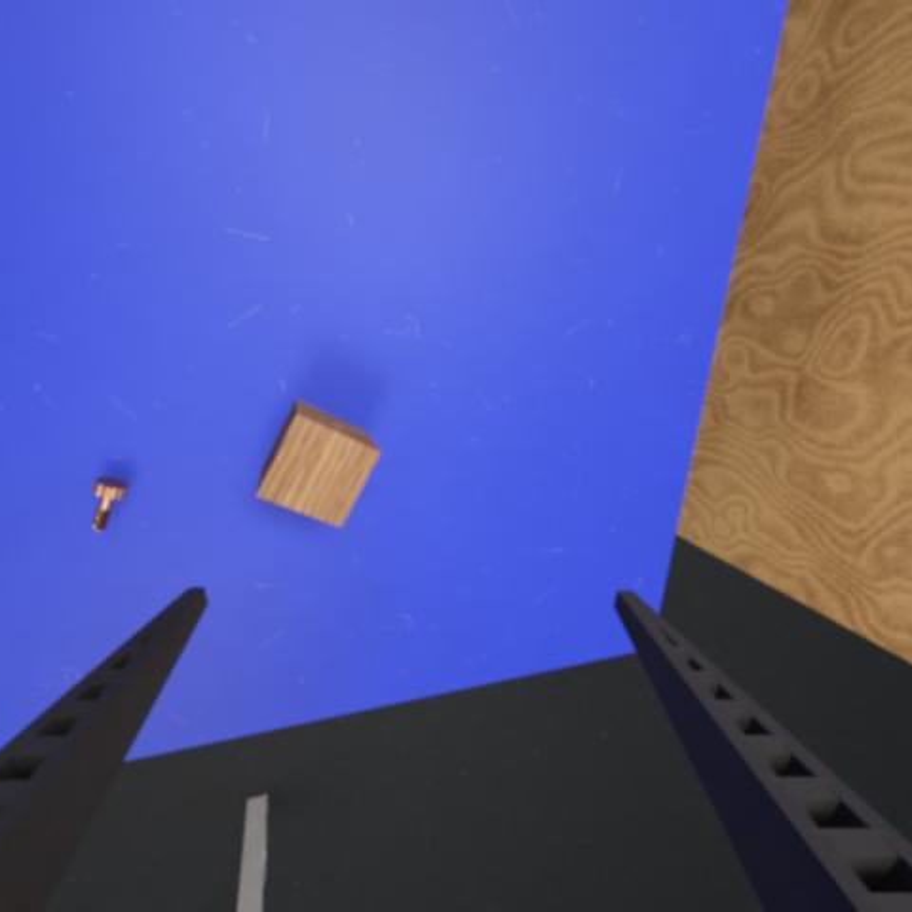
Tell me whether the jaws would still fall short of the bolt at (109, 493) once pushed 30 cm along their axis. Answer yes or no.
No

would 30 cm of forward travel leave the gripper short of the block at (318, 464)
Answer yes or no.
No

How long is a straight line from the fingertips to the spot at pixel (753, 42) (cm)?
Estimated at 37.1 cm.

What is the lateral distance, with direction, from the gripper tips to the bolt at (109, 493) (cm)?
My estimate is 15.0 cm to the left.

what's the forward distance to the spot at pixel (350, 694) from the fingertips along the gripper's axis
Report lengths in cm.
The spot at pixel (350, 694) is 13.2 cm ahead.

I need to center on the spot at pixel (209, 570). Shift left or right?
Left.

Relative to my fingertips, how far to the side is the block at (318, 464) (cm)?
4.6 cm to the left, more or less.

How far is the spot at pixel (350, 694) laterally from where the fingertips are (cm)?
Best guess: 4.7 cm to the left.

